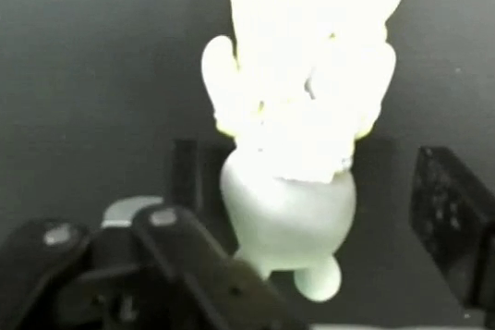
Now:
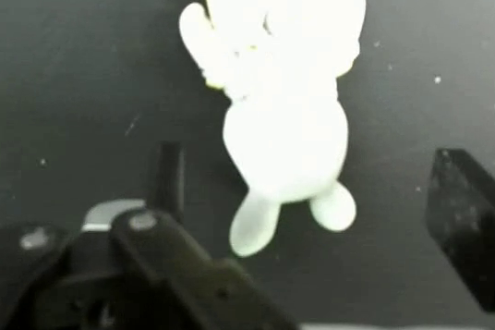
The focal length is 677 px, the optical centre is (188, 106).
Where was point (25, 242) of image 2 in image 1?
on the gripper
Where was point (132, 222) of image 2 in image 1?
on the gripper
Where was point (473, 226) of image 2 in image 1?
on the gripper
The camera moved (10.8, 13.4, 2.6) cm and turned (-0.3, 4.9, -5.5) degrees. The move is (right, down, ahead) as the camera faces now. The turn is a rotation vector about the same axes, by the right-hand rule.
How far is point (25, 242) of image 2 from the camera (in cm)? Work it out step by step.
Match in image 1: it moves with the camera, so can't triangulate
Depth ≈ 11.2 cm
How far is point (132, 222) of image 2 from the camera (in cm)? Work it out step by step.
Match in image 1: it moves with the camera, so can't triangulate
Depth ≈ 12.2 cm
